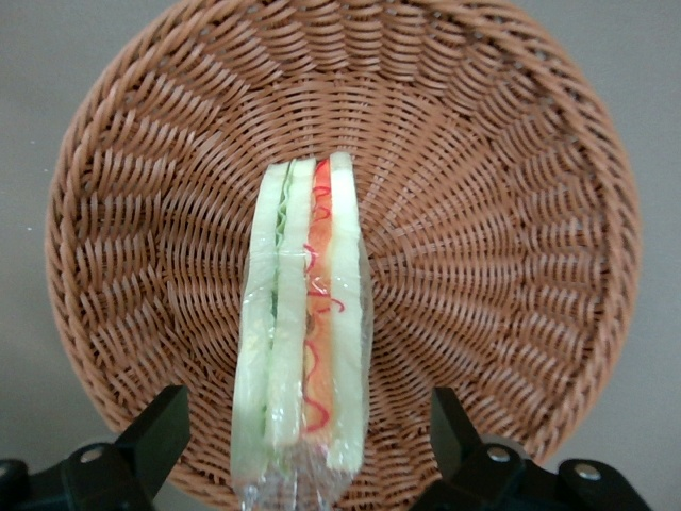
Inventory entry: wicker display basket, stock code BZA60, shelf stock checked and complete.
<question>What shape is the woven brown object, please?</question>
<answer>Round</answer>
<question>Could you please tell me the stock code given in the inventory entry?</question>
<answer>The stock code in the entry is BZA60.</answer>
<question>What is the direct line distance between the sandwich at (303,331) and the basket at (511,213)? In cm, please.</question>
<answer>15.0 centimeters</answer>
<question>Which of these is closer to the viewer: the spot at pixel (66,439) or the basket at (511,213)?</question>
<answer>the basket at (511,213)</answer>
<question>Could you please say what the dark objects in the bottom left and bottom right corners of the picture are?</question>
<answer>They are the black fingers of a gripper.</answer>
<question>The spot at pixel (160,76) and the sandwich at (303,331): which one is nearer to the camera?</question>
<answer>the sandwich at (303,331)</answer>
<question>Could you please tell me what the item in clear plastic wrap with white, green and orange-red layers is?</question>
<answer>A wrapped sandwich</answer>
